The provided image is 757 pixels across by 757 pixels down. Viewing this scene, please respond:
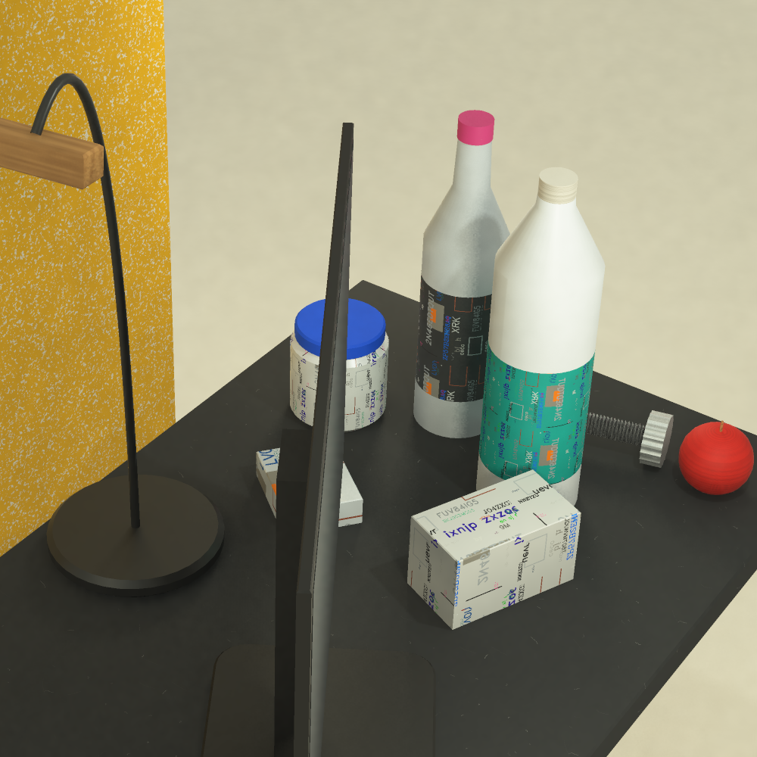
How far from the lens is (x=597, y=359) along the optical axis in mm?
2970

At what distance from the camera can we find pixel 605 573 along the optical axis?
5.348 feet

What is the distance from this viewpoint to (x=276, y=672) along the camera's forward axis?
1.362 meters

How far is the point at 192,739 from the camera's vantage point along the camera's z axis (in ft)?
4.794

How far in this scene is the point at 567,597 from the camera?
5.262 ft

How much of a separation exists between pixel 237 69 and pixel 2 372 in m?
1.834

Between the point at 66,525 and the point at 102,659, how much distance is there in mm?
146

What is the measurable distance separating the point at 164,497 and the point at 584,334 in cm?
37.7

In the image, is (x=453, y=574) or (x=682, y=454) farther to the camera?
(x=682, y=454)

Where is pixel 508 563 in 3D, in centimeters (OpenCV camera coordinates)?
(10.2, 14.6, 156.2)

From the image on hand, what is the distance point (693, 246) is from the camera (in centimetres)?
324.5

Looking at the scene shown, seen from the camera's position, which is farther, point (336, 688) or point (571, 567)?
point (571, 567)

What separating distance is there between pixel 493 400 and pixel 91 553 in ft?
1.148

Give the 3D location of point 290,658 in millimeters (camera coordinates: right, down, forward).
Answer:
(-60, 192, 1354)

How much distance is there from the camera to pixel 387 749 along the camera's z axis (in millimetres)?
1447

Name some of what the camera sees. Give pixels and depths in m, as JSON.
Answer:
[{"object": "bolt", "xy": [637, 434], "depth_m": 1.739}, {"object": "jar", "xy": [359, 367], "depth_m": 1.730}]

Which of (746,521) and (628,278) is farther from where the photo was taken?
(628,278)

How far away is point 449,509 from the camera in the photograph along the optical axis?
157.8 centimetres
